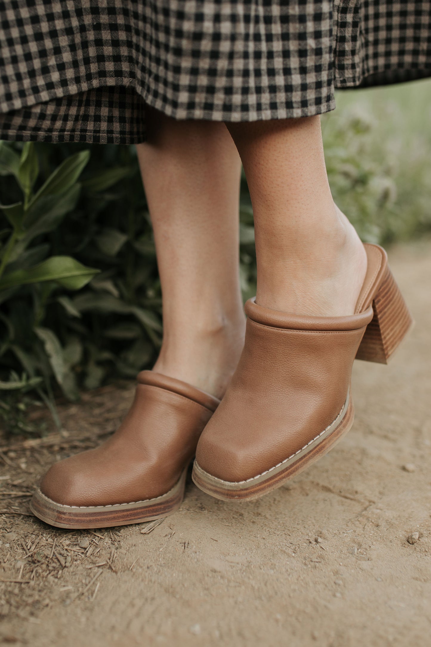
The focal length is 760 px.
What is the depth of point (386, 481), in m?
0.665
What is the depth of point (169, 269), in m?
0.647
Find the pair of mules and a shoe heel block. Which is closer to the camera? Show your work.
Pair of mules: at (240, 426), depth ~ 57.4 cm
Shoe heel block: at (385, 323), depth ~ 64.8 cm
Depths: 57.4 < 64.8
Closer: pair of mules
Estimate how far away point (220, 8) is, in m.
0.491
